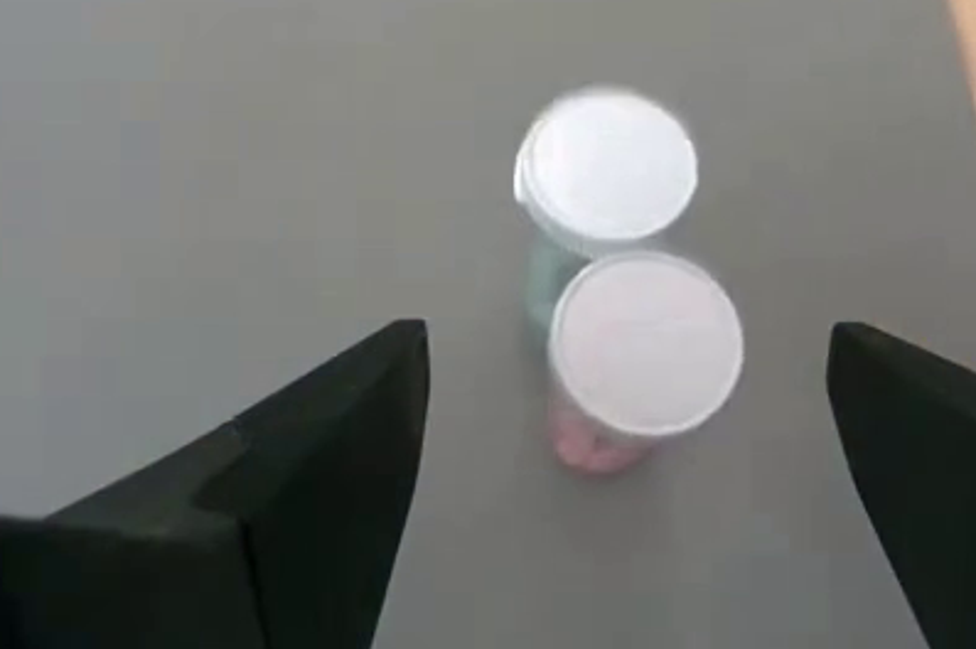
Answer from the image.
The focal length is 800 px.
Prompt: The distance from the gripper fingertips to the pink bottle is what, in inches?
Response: I estimate 0.2 inches.

